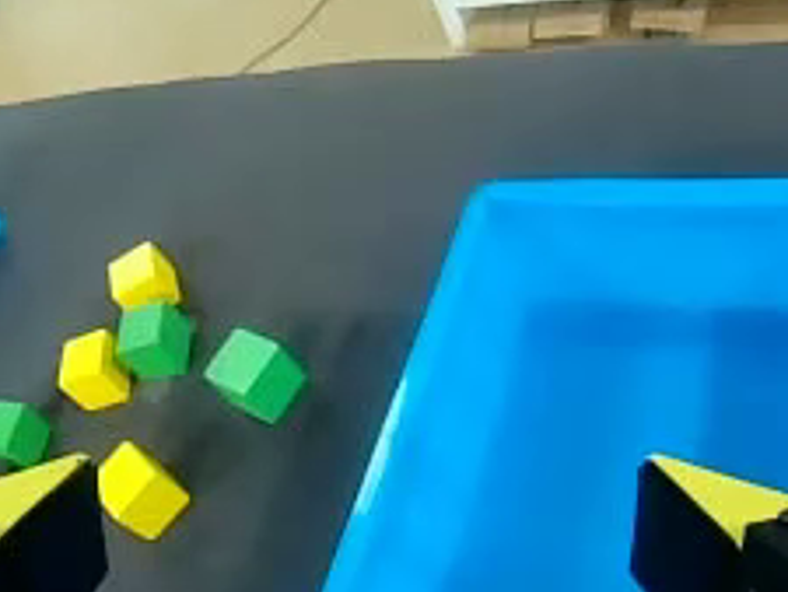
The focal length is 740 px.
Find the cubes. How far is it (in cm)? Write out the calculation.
Location: (250, 380)
Opposite edges: (217, 349), (295, 401)
Apparent span = √((295 - 217)² + (401 - 349)²) = 94 px
Physical span ≈ 4.5 cm
Distance from the camera = focal length · physical span / apparent span = 740 · 4.5 / 94 = 35.4 cm
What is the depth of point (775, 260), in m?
0.26
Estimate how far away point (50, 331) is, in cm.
45.7
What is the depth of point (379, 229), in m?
0.41
